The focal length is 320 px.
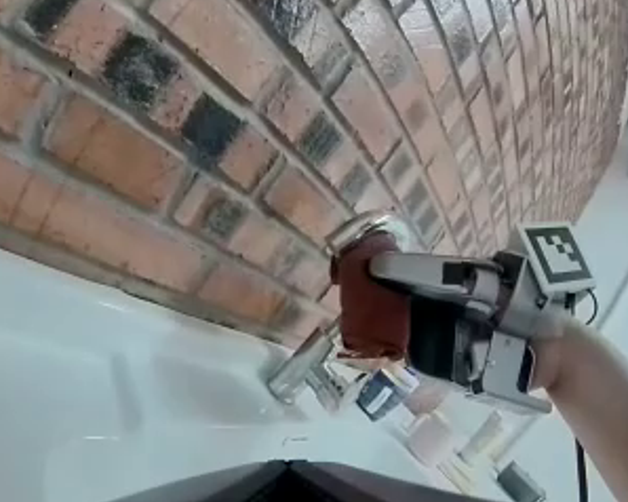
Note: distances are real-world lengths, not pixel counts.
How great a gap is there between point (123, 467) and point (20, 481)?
0.08m

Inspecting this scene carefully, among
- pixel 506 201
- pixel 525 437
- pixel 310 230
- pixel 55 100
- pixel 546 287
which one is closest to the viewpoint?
pixel 55 100

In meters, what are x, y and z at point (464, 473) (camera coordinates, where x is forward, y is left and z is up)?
(0.734, -0.452, -0.617)

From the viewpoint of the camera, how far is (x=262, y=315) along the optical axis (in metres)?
0.40

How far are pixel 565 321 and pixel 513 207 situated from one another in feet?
2.10

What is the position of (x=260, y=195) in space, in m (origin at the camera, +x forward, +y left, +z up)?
(0.319, 0.053, 0.057)

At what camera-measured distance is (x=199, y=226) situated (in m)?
0.29

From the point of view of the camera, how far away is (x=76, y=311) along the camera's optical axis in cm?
22.6

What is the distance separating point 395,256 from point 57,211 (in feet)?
0.90

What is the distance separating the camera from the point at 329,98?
1.037 feet

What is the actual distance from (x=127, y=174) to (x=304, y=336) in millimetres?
340

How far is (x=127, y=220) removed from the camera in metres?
0.25

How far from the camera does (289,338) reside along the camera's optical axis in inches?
17.95

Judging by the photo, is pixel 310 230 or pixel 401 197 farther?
pixel 401 197

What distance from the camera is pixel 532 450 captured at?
1153 millimetres

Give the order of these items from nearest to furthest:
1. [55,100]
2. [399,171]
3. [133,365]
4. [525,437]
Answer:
[55,100]
[133,365]
[399,171]
[525,437]

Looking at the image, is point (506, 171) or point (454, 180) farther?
point (506, 171)

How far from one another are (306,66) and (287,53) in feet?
0.08

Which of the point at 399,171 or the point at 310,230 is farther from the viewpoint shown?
the point at 399,171

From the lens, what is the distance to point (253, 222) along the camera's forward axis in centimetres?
33.0

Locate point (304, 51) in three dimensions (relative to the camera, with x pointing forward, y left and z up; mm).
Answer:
(278, 6, 182)

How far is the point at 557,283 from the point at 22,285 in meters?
0.42

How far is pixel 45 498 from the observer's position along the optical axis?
117 mm
